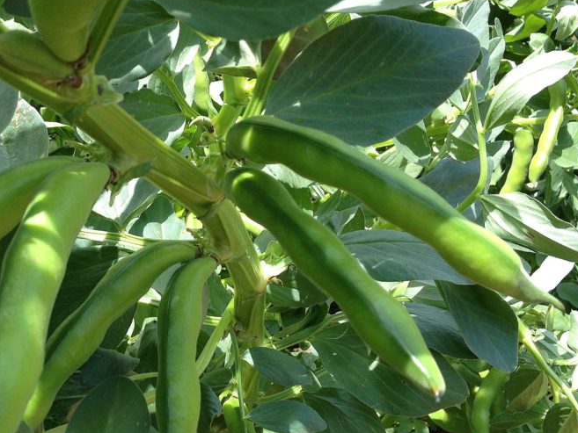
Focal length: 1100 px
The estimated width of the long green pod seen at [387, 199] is two centimetres.
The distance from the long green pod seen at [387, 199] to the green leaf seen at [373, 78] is eight centimetres.
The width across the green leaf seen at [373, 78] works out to five centimetres.
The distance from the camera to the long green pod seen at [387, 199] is forty-one centimetres.
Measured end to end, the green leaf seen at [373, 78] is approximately nine centimetres.
